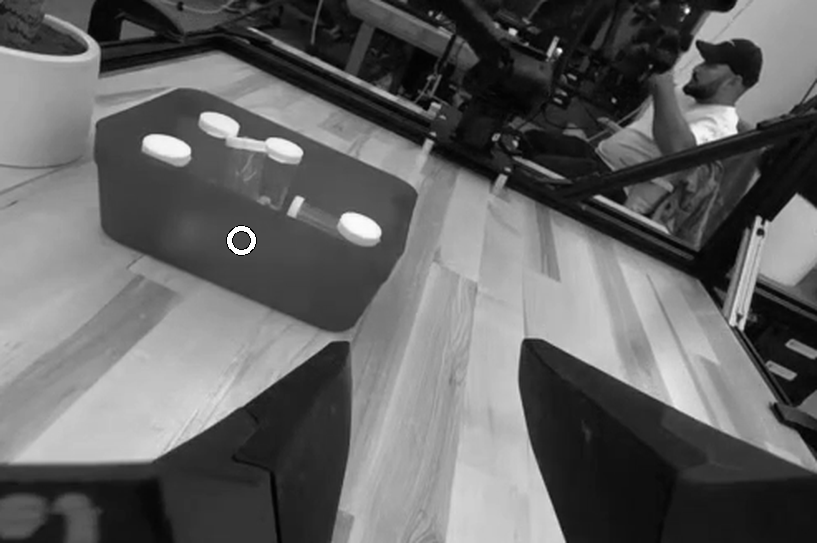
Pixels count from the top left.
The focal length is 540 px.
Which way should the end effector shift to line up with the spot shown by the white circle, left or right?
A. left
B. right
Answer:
A.
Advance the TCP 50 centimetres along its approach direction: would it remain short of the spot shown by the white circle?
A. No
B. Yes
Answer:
A.
